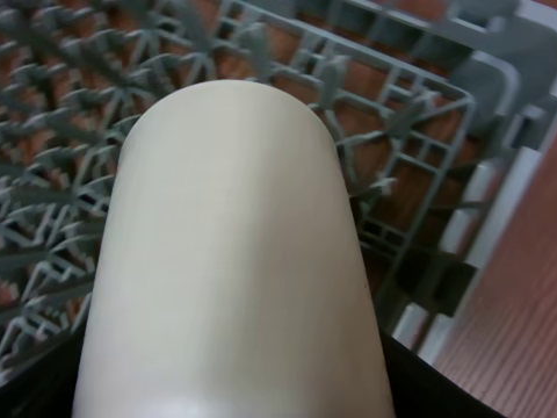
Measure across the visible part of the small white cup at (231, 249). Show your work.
Physical size: about 5.9 cm
Edges: (102, 249), (360, 249)
Size in pixels = 360 - 102 = 258 px
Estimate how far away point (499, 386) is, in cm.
27.7
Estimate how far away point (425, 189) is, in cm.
28.4
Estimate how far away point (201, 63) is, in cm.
29.8
